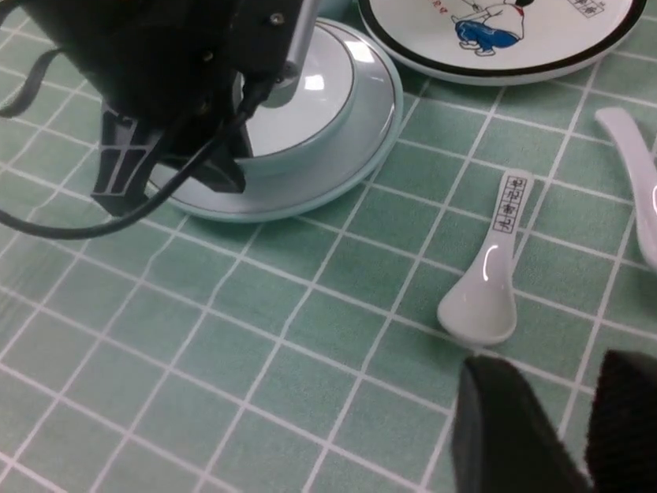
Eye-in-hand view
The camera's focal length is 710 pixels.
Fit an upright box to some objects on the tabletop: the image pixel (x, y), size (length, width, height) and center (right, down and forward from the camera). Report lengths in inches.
1. white ceramic spoon: [480, 309], [4.6, 1.4, 0.9], [3.7, 0.2, 15.4] in

